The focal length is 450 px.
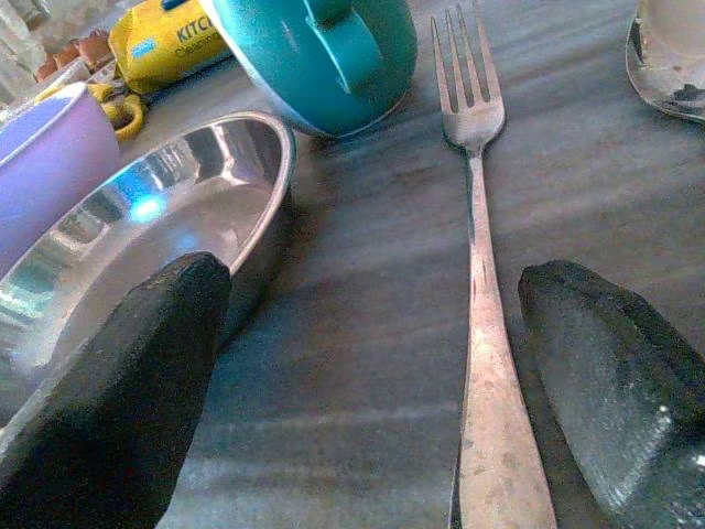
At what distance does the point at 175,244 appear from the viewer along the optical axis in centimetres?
19.7

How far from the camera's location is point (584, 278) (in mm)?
80

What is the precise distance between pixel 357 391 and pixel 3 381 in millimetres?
151

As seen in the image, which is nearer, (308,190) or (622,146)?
(622,146)

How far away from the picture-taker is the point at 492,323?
0.328 feet

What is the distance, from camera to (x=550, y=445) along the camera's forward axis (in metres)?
0.081

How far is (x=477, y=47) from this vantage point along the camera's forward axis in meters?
0.186

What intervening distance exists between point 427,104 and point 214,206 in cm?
10.1

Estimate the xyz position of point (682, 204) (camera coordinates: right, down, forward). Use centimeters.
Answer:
(7.4, -1.2, 9.8)

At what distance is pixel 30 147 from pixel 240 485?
0.197m

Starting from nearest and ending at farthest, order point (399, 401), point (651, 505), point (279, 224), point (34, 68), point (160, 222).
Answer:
1. point (651, 505)
2. point (399, 401)
3. point (279, 224)
4. point (160, 222)
5. point (34, 68)

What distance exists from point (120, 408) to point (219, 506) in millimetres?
62

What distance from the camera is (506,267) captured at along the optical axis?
0.359 ft

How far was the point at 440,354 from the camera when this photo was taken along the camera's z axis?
10.2 cm

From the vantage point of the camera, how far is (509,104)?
15.3 centimetres

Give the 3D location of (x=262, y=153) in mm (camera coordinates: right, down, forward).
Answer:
(-37, -43, 181)

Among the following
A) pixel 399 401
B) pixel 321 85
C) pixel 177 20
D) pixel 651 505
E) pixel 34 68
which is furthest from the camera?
pixel 34 68

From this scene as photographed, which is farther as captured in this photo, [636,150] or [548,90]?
[548,90]

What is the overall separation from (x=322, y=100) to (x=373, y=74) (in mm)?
33

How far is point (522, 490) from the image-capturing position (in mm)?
76

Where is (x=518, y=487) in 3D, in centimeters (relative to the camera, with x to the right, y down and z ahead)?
(2.9, 4.0, 7.6)

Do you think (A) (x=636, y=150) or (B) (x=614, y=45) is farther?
(B) (x=614, y=45)

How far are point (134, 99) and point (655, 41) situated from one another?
39.7 centimetres
